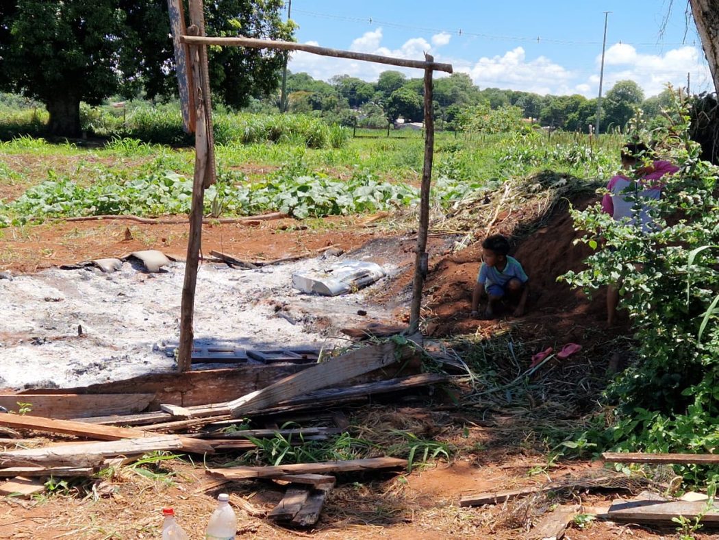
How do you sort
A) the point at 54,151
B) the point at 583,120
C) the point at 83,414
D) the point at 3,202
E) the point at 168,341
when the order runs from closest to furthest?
the point at 83,414, the point at 168,341, the point at 3,202, the point at 54,151, the point at 583,120

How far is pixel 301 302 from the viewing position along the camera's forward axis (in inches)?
298

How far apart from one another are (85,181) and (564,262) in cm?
1031

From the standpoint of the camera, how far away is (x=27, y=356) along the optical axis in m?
5.53

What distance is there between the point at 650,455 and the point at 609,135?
54.4 ft

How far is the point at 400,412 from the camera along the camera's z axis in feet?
14.6

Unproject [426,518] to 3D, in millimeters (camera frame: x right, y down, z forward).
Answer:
(311, 1144, 3299)

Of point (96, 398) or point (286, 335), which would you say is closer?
point (96, 398)

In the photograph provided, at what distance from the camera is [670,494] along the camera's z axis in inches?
125

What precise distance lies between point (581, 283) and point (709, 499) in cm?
130

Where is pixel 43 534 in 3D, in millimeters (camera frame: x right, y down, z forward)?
(-1314, 1097, 2977)

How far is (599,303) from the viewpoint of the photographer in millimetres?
5863

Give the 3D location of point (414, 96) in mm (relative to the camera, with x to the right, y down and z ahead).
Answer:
(4549, -14270, 59094)

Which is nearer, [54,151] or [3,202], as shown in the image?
[3,202]

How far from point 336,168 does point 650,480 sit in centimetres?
1414

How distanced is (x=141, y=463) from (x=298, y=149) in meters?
16.5

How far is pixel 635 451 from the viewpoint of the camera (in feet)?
11.7

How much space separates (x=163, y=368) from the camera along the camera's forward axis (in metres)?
5.45

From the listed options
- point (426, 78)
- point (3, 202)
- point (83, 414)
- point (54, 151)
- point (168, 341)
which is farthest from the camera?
point (54, 151)

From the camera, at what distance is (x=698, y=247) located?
3.80 meters

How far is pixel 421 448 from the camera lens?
3.99 meters

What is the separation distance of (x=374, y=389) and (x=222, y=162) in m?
12.8
